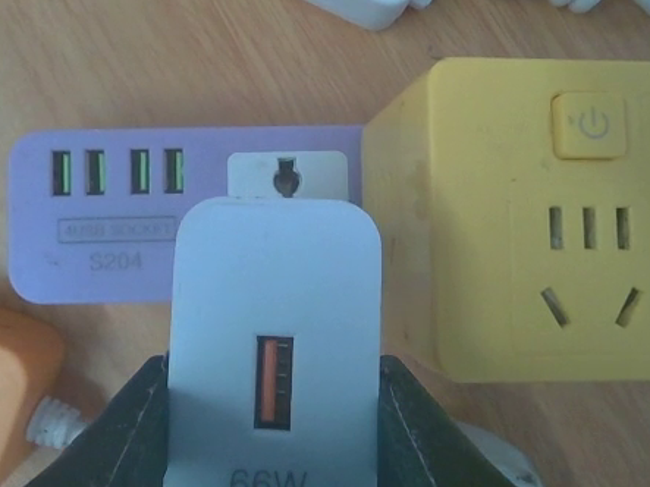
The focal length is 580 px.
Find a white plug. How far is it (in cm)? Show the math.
Location: (275, 349)
Endpoints: (169, 368), (377, 372)
Apparent span = √((377 - 169)² + (372 - 368)²) = 208 px
Real span ≈ 2.9 cm
Depth = focal length × real span / apparent span = 580 × 2.9 / 208 = 8.1 cm
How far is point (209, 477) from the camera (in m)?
0.078
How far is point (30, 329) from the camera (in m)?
0.176
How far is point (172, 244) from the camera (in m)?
0.160
